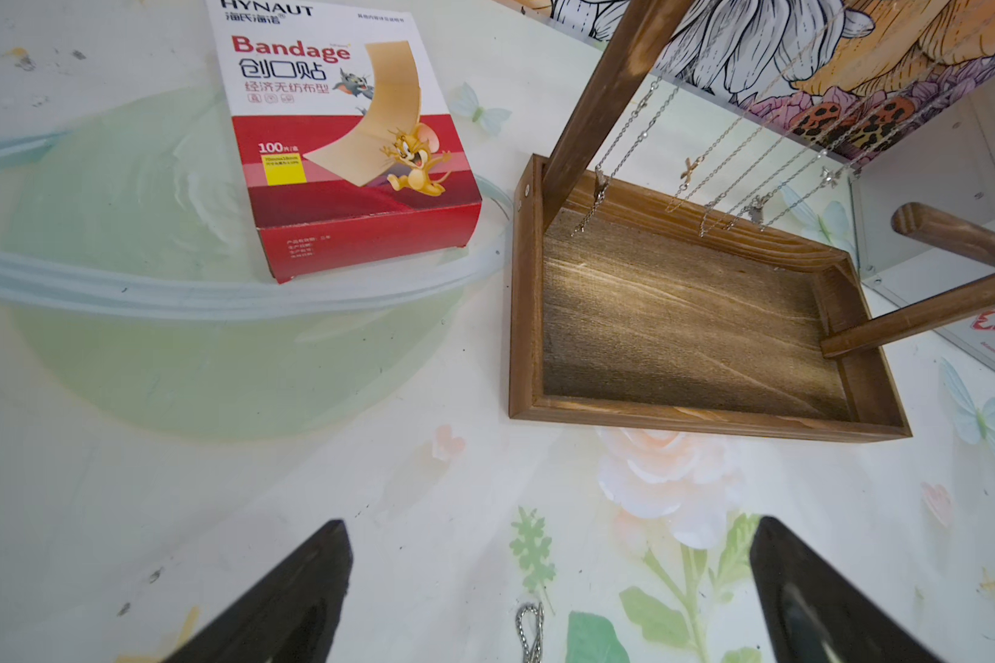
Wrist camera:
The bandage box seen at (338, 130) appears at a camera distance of 20.2 cm.
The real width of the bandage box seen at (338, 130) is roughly 10.3 cm.
